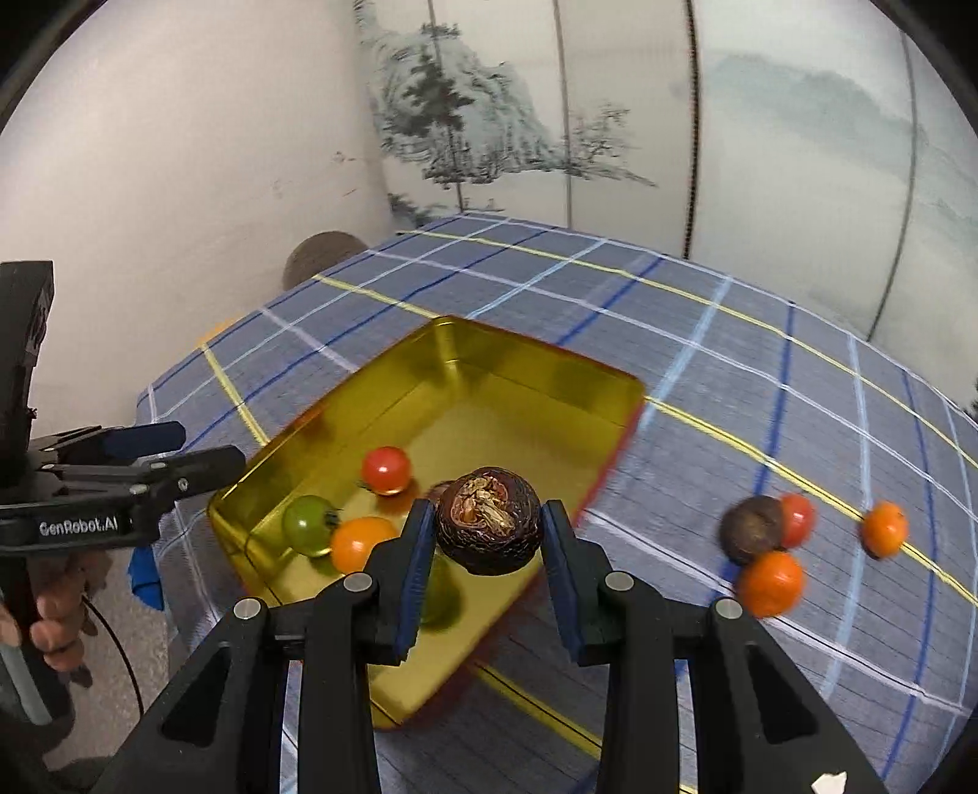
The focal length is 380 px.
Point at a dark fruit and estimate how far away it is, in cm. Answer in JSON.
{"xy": [487, 519], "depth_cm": 10.5}
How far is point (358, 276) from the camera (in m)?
0.520
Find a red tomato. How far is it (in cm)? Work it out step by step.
Position in the image: (385, 473)
Opposite edges: (386, 446), (386, 495)
Apparent span = 495 - 446 = 49 px
Actual span ≈ 3.0 cm
Distance = focal length · actual span / apparent span = 380 · 3.0 / 49 = 23.3 cm
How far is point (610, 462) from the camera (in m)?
0.180
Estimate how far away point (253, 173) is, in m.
1.124
